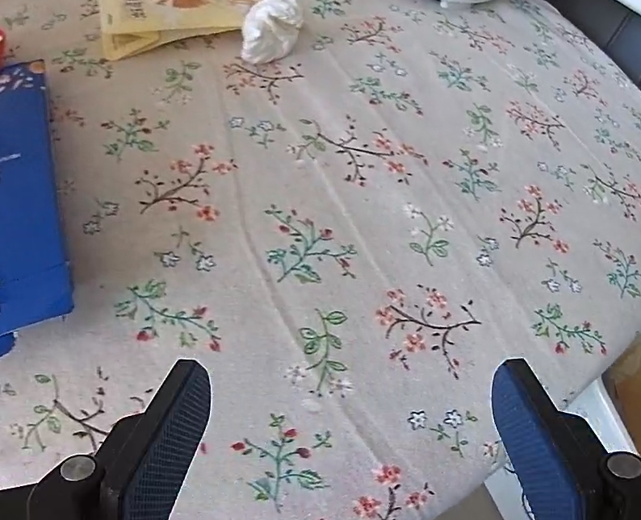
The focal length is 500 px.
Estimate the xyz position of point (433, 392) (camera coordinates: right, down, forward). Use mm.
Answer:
(54, 64, 230)

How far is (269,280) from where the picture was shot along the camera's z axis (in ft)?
0.801

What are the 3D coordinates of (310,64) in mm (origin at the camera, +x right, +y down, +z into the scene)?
(-9, -139, 334)

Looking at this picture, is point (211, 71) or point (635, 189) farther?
point (635, 189)

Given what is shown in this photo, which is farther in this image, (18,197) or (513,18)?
(513,18)

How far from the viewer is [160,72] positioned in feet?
0.999

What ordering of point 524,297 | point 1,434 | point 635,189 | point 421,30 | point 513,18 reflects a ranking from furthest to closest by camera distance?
point 513,18
point 421,30
point 635,189
point 524,297
point 1,434

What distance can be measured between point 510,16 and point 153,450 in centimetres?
53.1

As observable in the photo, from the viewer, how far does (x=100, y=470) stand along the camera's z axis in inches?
2.92

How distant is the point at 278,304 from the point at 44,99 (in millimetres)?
179

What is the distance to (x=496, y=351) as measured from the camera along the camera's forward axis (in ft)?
0.811

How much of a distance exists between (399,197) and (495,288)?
3.03 inches

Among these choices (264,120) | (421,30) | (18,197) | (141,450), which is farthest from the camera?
(421,30)

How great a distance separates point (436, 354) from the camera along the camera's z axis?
0.241m

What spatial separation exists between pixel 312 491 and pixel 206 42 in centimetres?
30.0

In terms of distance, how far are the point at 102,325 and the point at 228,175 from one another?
0.109 meters

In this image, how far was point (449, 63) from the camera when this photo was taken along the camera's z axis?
376 millimetres

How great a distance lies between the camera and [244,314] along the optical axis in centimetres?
23.2

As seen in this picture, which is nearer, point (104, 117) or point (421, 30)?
point (104, 117)

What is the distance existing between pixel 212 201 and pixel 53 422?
0.460 ft

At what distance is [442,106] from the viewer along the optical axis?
0.343 metres

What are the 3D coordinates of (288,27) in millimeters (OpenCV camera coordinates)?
(-24, -159, 313)

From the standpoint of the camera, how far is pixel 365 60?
351 millimetres
